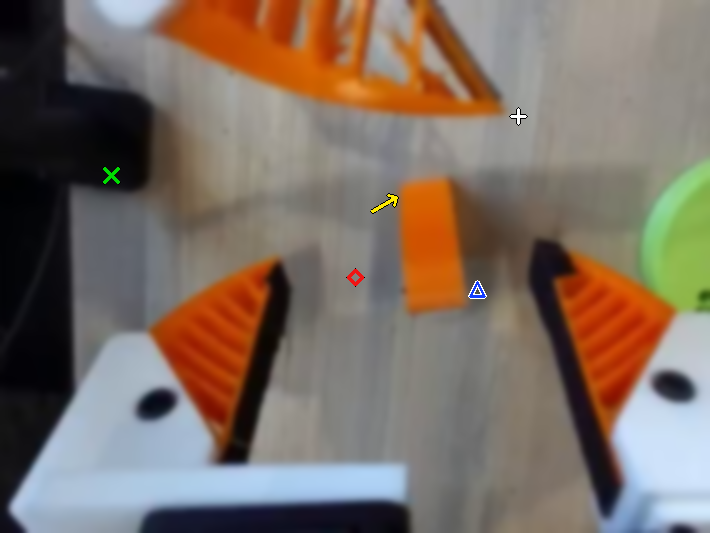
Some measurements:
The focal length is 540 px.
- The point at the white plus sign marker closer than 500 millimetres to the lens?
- Yep
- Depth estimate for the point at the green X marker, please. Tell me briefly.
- Maybe 260 millimetres.
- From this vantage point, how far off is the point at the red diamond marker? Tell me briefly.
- Around 275 millimetres.
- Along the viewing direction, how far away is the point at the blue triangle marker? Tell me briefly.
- It's about 268 millimetres away.
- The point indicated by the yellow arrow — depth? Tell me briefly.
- Estimated at 264 millimetres.
